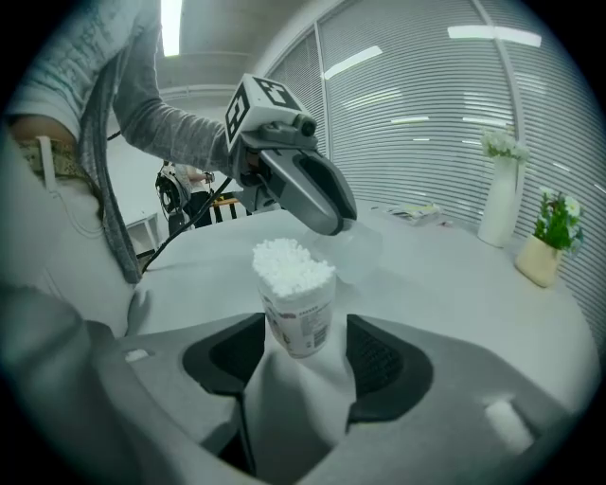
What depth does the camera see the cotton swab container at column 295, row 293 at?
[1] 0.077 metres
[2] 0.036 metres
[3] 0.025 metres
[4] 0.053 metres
1
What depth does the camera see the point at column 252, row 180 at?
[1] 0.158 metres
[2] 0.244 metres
1
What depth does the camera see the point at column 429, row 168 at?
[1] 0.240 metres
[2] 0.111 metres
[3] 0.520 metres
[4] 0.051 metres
3
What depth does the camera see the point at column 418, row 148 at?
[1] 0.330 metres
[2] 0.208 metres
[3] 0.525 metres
3
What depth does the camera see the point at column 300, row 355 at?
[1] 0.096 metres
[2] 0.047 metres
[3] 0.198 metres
1
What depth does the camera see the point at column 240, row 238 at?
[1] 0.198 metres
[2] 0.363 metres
2
